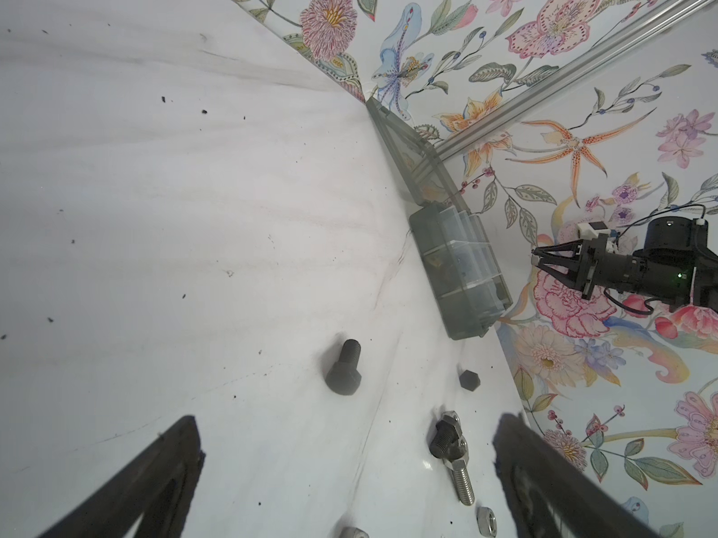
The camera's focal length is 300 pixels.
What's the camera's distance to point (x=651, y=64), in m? 0.593 metres
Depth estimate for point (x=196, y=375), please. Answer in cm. 16.2 centimetres
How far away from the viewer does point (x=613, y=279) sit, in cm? 51.9 centimetres
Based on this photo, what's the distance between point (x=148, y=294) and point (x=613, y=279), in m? 0.648 metres
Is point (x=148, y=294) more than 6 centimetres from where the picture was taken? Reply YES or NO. YES
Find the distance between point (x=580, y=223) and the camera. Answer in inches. 24.2 inches
